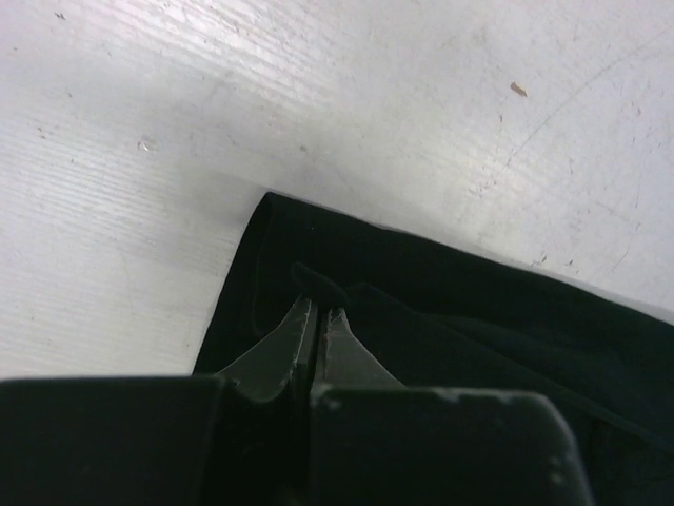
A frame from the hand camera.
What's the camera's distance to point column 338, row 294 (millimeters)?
233 mm
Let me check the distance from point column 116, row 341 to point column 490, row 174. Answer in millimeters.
227 mm
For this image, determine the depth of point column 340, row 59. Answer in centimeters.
19.5 cm
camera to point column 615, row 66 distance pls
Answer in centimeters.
23.6 cm
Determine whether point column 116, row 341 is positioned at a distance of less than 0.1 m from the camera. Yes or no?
no
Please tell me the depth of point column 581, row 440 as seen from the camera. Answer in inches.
13.1 in
